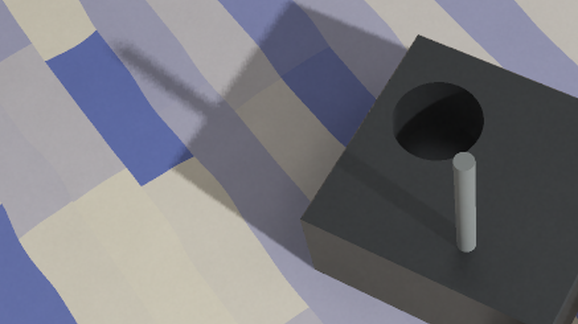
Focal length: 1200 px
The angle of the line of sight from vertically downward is 31 deg.
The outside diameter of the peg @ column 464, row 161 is 0.2 inches.
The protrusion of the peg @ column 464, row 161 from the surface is 1.5 inches.
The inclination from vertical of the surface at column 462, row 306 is 0 deg.
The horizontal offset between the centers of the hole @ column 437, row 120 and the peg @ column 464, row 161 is 1.3 inches.
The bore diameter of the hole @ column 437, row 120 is 0.9 inches.
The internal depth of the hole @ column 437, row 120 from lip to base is 0.8 inches.
